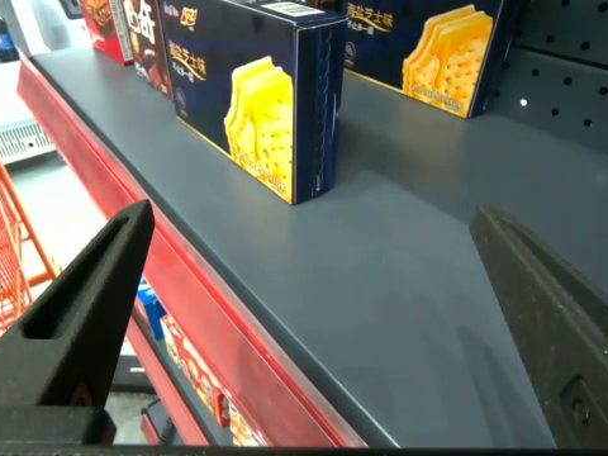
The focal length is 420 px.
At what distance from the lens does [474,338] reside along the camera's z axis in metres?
0.19

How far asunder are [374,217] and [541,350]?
0.16 m

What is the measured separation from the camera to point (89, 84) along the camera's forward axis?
0.41m

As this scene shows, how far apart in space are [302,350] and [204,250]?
0.09m

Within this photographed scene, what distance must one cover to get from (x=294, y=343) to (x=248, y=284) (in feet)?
0.14

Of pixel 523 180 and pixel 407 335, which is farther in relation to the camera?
pixel 523 180

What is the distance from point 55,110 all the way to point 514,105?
0.44 m

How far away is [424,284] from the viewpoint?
0.21 m

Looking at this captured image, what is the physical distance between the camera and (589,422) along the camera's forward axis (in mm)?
78

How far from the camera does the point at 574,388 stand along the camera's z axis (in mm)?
81

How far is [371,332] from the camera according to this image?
0.19m

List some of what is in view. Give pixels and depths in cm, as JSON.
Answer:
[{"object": "shelf", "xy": [389, 291], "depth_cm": 20.8}, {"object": "cracker boxes", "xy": [262, 114], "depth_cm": 25.2}]

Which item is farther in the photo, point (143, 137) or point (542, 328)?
point (143, 137)

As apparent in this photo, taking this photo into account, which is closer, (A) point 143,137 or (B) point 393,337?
(B) point 393,337

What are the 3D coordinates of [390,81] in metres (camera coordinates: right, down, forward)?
(0.089, -0.150, 0.428)

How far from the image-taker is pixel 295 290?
0.682 feet

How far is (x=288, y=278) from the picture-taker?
21.5 centimetres

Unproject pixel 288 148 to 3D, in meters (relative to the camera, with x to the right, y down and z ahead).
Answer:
(-0.010, -0.047, 0.246)
